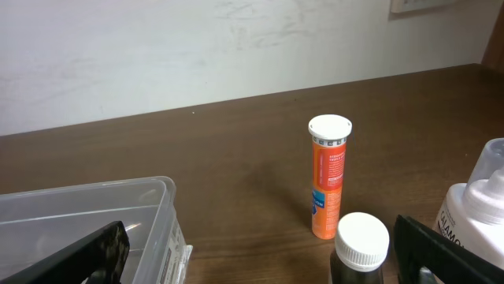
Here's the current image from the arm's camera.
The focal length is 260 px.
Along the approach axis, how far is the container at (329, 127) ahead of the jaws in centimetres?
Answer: 12.1
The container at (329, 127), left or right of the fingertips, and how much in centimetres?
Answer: right: 6.4
